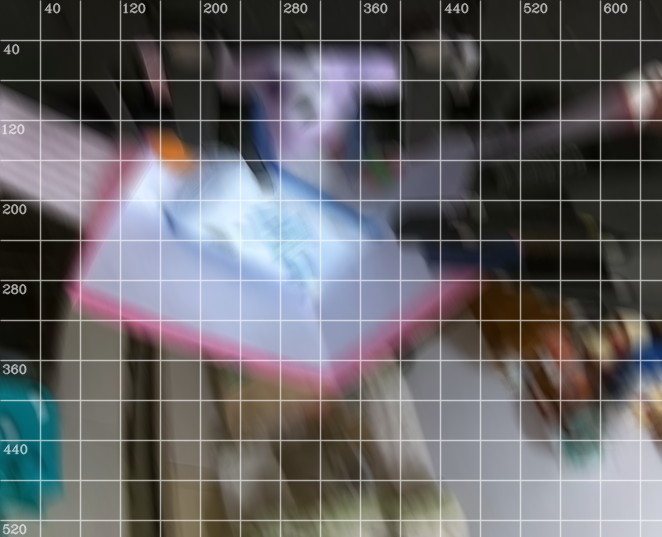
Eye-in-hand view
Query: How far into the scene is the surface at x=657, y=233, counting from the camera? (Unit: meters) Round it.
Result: 0.11
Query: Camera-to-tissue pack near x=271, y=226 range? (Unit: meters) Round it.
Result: 0.28
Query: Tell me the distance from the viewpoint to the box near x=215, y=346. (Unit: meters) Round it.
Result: 0.25
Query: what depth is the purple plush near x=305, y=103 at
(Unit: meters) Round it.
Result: 0.21
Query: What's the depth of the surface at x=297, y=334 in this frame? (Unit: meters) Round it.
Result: 0.32
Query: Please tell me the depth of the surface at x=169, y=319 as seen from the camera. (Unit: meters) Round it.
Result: 0.23
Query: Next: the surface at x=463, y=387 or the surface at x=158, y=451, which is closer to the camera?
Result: surface at x=158, y=451
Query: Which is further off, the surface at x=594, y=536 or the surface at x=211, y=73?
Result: surface at x=594, y=536
